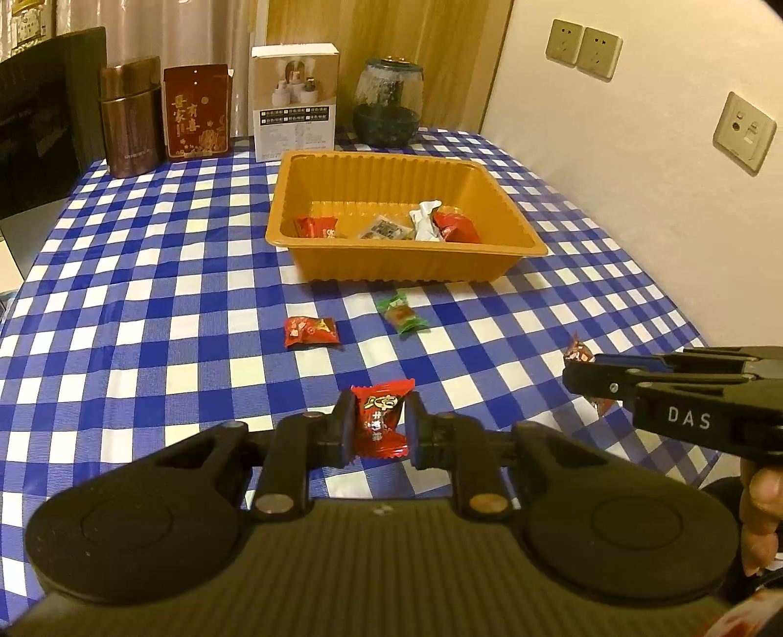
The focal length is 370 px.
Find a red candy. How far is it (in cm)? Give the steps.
Pixel: (376, 439)
Edges: (383, 383), (386, 458)
Apparent span = sqrt((386 - 383)^2 + (458 - 383)^2) = 75 px
Real span: about 3.1 cm
Depth = focal length * real span / apparent span = 370 * 3.1 / 75 = 15.3 cm
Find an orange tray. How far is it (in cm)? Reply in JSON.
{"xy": [349, 186], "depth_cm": 45.6}
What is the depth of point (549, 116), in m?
0.58
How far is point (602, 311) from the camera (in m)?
0.38
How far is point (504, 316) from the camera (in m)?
0.35
